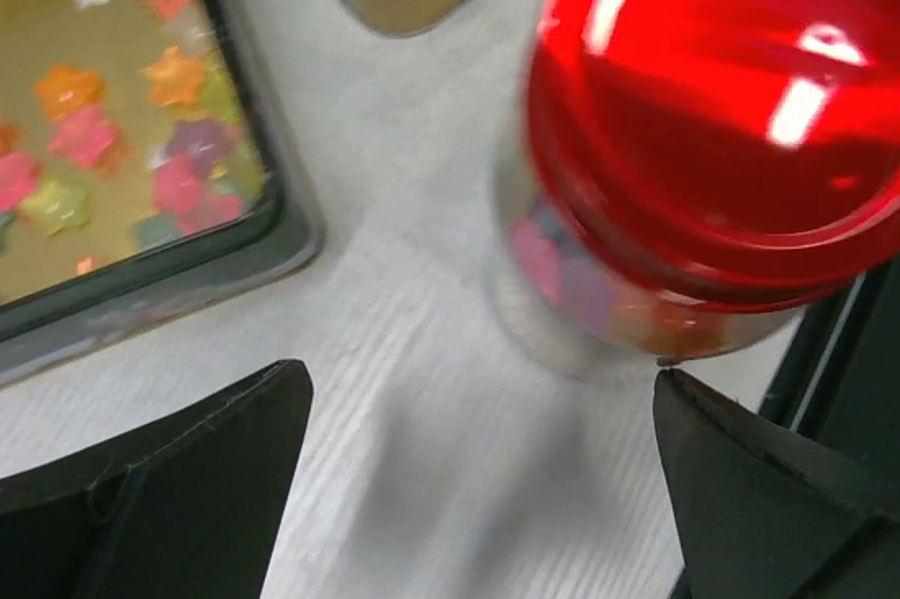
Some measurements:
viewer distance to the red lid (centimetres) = 8.1
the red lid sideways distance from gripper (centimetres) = 3.7 to the right
